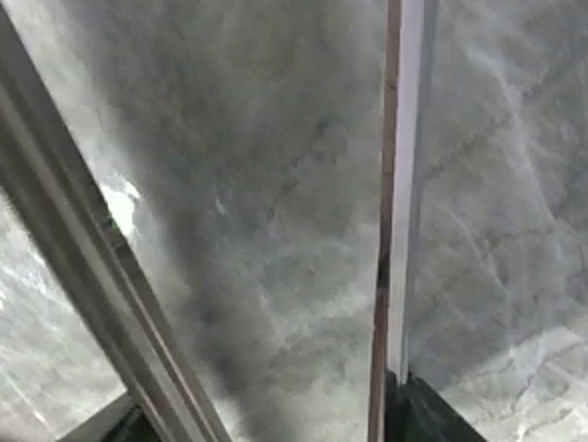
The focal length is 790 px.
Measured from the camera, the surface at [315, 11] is 102 mm away.
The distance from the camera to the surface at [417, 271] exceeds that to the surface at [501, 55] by 23 mm.
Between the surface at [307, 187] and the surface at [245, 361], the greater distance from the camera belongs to the surface at [245, 361].
